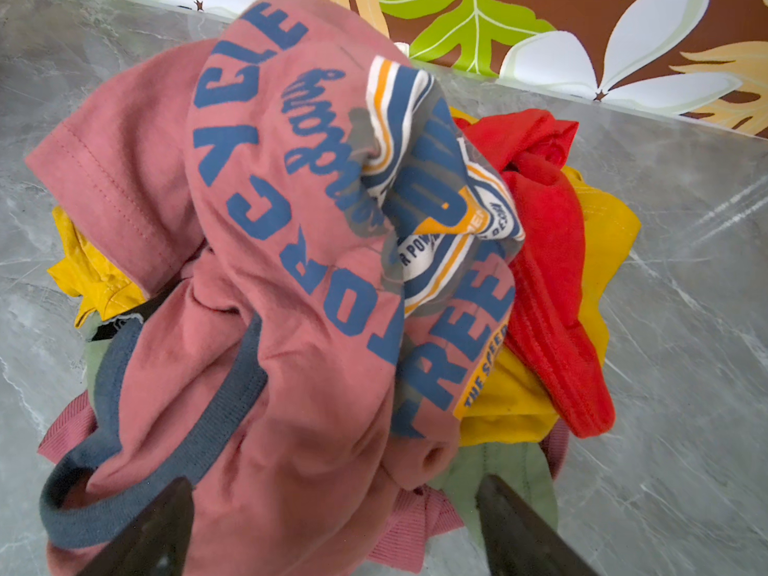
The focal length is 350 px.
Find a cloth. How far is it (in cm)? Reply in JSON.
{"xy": [276, 128], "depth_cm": 11.2}
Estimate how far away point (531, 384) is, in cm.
19.7
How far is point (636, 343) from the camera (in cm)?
27.0
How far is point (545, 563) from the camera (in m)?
0.06
